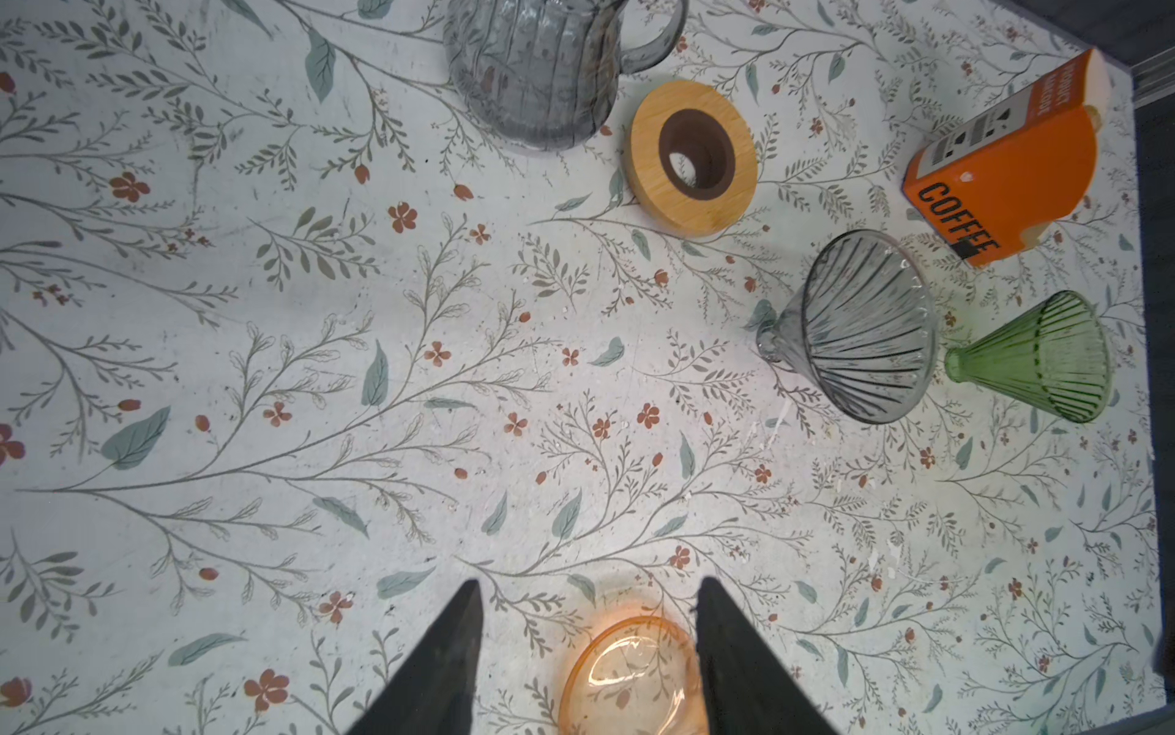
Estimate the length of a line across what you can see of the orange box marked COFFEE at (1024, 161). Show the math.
Physical span ≈ 9.9 cm
Endpoints: (992, 106), (1058, 218)
Span in pixels = √((1058 − 992)² + (218 − 106)²) = 130 px
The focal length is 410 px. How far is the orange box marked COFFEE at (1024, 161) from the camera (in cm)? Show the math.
Depth = focal length × physical span / span in pixels = 410 × 9.9 / 130 = 31.2 cm
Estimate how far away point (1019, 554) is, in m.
0.402
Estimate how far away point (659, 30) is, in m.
0.313
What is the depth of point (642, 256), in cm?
29.8
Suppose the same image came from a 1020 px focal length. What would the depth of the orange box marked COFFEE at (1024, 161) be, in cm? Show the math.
Depth = focal length × physical span / span in pixels = 1020 × 9.9 / 130 = 77.7 cm
